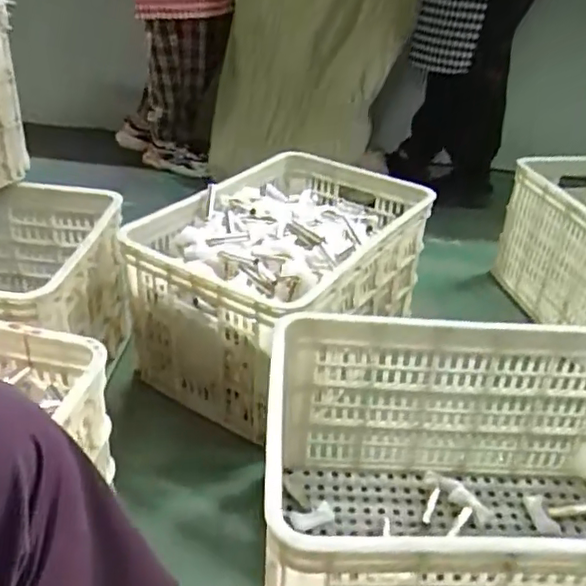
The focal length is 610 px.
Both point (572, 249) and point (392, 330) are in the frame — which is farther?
point (572, 249)

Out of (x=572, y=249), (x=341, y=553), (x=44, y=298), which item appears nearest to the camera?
(x=341, y=553)

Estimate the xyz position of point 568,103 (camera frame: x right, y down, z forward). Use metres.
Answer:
(0.767, -0.527, 1.708)

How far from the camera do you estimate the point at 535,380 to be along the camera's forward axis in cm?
83.9

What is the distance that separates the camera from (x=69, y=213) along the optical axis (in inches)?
42.29

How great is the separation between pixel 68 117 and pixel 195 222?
55.26 inches

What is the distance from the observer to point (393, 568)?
541 millimetres

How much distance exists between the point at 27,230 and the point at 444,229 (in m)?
1.182

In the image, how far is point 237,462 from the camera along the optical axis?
3.124 feet

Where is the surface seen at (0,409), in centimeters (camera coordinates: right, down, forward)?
(-16.7, 6.7, 35.1)

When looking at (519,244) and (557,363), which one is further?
(519,244)

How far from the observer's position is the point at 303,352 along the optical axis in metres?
0.817

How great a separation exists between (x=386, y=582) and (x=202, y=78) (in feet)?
5.002

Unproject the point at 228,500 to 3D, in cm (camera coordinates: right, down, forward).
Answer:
(-9.4, 30.1, 89.0)

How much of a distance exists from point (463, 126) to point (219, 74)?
2.387ft

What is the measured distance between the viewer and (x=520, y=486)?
3.031 feet

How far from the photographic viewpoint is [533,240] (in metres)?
1.270

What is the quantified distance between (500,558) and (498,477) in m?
0.417

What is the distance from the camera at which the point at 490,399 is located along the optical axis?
858mm

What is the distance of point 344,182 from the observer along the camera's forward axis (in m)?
1.246

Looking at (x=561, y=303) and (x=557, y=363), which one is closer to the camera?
(x=557, y=363)

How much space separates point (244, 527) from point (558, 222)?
822 millimetres

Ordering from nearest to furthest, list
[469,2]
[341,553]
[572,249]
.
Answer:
[341,553], [572,249], [469,2]
